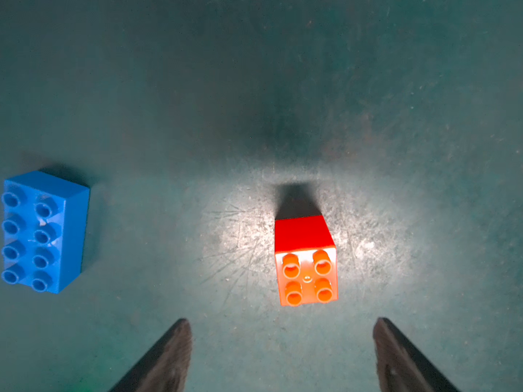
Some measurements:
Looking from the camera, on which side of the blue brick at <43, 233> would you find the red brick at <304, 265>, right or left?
right
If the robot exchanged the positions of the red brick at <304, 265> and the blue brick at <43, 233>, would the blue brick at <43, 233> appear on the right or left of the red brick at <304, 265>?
right
